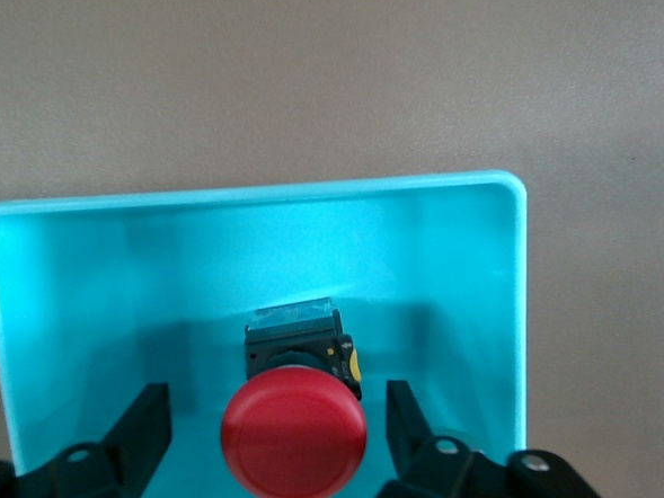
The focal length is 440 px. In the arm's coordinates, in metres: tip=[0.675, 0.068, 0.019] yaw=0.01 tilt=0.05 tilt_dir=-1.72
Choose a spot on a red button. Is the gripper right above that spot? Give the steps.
Red button: at (293, 430)
Going straight down, the gripper lands at: (279, 397)
Gap right in the picture ~ 0.007 m
Gap up in the picture ~ 0.017 m, after correcting for the viewing angle (in raw pixels, the point is below the landing spot)
Picture right, in the arm's axes = (cos(yaw), sin(yaw)) = (cos(0.01), sin(0.01)) = (1.000, 0.010)
Picture up, in the arm's axes = (-sin(yaw), cos(yaw)) = (-0.010, 1.000)
Move = gap right * picture right + gap up * picture up = 0.007 * (1.000, 0.010) + 0.017 * (-0.010, 1.000) = (0.007, 0.017) m
New position = tip + move = (0.675, 0.068) + (0.007, 0.017) = (0.682, 0.085) m
Distance to move = sqrt(0.007**2 + 0.017**2) = 0.018 m
Lined up (within 0.02 m)? 0.018 < 0.02, so yes
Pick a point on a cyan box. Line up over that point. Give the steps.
Cyan box: at (77, 285)
Going straight down, the gripper lands at: (279, 397)
Gap right in the picture ~ -0.067 m
Gap up in the picture ~ 0.048 m
Picture right, in the arm's axes = (cos(yaw), sin(yaw)) = (cos(0.01), sin(0.01)) = (1.000, 0.010)
Picture up, in the arm's axes = (-sin(yaw), cos(yaw)) = (-0.010, 1.000)
Move = gap right * picture right + gap up * picture up = -0.067 * (1.000, 0.010) + 0.048 * (-0.010, 1.000) = (-0.067, 0.047) m
New position = tip + move = (0.675, 0.068) + (-0.067, 0.047) = (0.608, 0.115) m
Distance to move = sqrt((-0.067)**2 + 0.047**2) = 0.082 m
Lined up already (within 0.02 m)? 0.082 >= 0.02, so no
